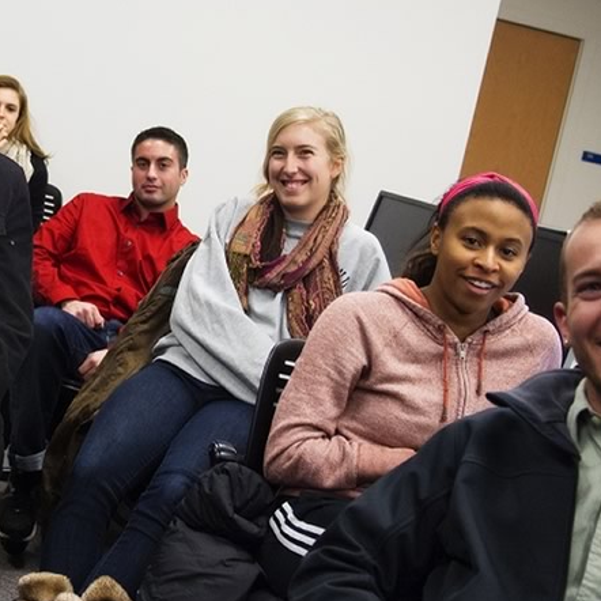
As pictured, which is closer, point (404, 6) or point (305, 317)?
point (305, 317)

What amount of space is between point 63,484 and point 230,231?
739mm

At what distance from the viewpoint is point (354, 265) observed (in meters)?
2.94

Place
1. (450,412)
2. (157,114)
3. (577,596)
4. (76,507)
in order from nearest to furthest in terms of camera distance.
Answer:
1. (577,596)
2. (450,412)
3. (76,507)
4. (157,114)

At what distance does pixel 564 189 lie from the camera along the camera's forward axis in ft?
25.5

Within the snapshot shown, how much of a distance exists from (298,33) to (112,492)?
2.91 meters

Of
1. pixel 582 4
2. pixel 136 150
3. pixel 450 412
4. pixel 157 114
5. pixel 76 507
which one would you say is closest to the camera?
pixel 450 412

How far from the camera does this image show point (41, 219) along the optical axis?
4173 mm

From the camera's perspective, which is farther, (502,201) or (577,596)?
(502,201)

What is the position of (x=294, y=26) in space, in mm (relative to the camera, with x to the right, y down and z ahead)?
(-26, -1157, 4973)

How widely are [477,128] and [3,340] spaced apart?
18.1 ft

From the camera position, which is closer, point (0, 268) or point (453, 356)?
point (453, 356)

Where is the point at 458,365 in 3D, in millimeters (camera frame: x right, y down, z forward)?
(287, 117, 2119)

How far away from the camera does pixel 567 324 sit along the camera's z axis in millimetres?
1409

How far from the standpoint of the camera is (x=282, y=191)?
9.71ft

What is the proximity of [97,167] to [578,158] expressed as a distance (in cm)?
400

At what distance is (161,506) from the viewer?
242 cm

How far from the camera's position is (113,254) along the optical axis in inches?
151

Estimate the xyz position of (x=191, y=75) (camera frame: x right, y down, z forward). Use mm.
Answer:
(-455, -935, 4883)

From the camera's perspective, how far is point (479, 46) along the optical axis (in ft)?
17.0

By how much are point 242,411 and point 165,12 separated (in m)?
2.63

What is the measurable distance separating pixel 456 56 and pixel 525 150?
2.65m

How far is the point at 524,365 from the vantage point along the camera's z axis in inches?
86.7
